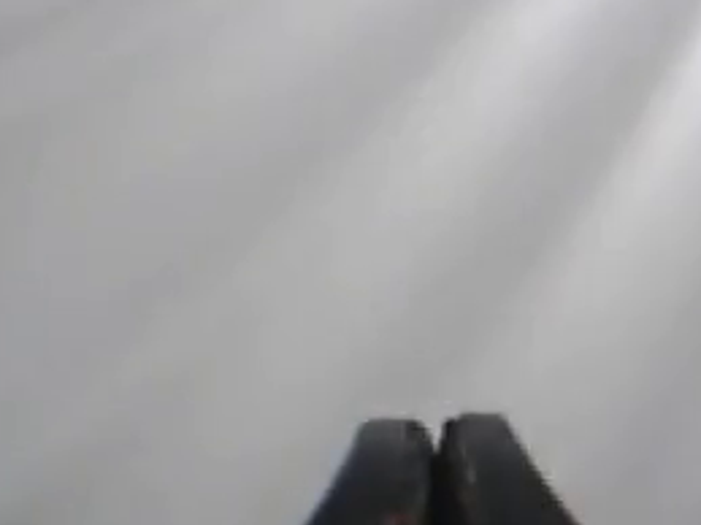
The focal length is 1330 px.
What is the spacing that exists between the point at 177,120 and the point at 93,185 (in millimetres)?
67

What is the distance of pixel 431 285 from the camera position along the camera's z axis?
90.6 cm

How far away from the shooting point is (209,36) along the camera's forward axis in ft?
2.790

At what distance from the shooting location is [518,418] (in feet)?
3.048

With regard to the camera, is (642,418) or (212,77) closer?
(212,77)

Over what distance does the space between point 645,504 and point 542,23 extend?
35.2cm

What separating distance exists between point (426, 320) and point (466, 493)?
2.663 feet

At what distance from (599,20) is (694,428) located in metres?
0.302

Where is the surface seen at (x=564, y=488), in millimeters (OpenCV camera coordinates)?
(151, 159, 940)

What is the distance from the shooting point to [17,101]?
2.739 feet

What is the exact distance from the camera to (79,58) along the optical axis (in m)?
0.835

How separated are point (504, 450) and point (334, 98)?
77.4cm

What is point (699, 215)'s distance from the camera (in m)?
0.928

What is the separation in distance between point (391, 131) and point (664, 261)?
218 millimetres

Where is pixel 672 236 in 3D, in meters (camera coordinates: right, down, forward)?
(0.227, -0.018, 0.927)

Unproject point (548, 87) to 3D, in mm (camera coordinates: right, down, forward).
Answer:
(134, -119, 894)

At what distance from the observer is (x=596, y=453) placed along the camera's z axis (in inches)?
37.09

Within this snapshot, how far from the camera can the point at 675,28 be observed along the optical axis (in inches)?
35.49

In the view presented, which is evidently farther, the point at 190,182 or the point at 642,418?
the point at 642,418

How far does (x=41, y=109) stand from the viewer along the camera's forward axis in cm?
84.5
